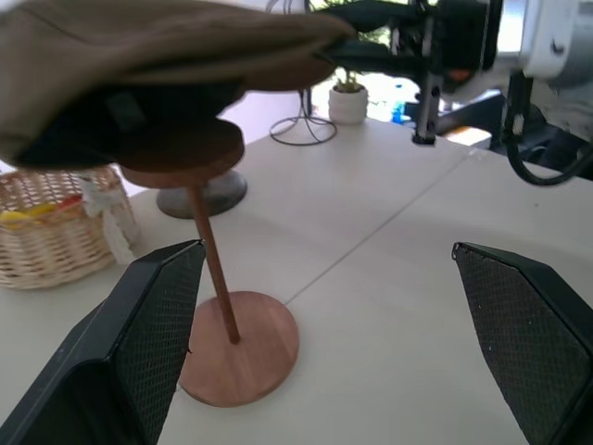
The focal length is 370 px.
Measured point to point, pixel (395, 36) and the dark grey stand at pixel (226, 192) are 43.7 centimeters apart.
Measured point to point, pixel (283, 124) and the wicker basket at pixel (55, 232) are 52.5 centimeters apart.
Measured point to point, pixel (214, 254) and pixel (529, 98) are 25.3 centimeters apart.
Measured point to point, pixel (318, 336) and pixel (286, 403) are 7.9 centimeters apart.
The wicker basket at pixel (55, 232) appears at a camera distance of 42.4 centimeters.
